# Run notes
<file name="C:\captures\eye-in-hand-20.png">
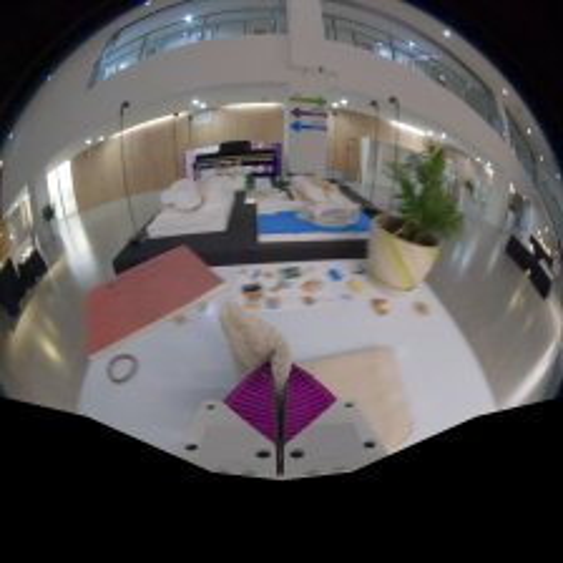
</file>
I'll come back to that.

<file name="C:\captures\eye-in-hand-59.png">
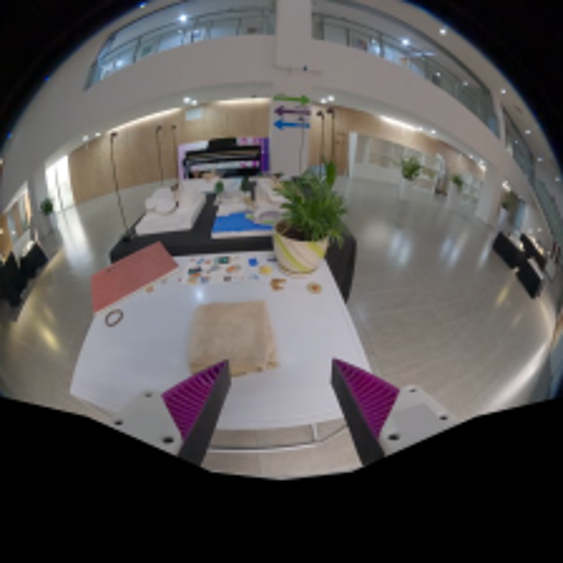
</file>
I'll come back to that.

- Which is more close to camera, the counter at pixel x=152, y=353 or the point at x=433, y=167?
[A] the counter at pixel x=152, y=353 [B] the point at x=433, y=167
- A
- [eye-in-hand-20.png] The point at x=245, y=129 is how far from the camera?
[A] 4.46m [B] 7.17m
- A
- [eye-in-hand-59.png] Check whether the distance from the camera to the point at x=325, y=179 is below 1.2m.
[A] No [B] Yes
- B
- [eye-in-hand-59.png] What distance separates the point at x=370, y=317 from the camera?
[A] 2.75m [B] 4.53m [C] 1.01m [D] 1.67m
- D
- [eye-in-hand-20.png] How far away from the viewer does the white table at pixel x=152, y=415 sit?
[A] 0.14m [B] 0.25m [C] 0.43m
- B
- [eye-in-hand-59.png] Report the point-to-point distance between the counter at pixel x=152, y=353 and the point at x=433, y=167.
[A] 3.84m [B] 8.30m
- B
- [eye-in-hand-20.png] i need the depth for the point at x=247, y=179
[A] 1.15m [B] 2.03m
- A
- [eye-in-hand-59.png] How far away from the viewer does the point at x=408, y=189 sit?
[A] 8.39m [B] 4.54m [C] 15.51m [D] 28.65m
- B
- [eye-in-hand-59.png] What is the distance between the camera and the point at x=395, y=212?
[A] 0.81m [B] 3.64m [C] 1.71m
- B
